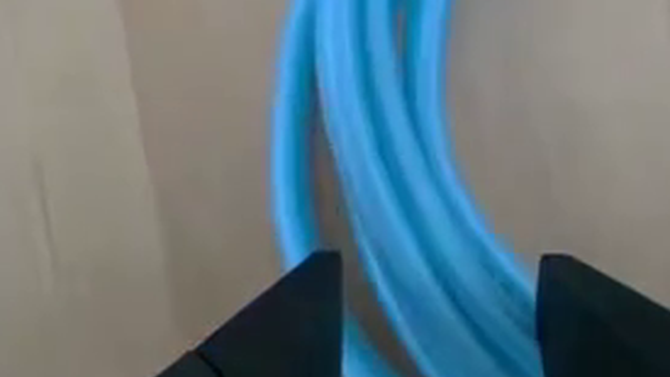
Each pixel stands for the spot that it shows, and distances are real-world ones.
Let me check the distance from the spot at (108,302) to the spot at (154,127). Approx. 0.030 m.
The spot at (96,59) is how far from the camera? Approx. 0.133 m.
How far away does the spot at (254,37) sit from the point where this was shot? Approx. 0.133 m.
What is the distance between the camera and the spot at (393,349)? Approx. 0.132 m.
Say the depth of the spot at (108,302). Approx. 0.133 m.
I want to know how far the spot at (154,127) is from the camera. Approx. 0.133 m.
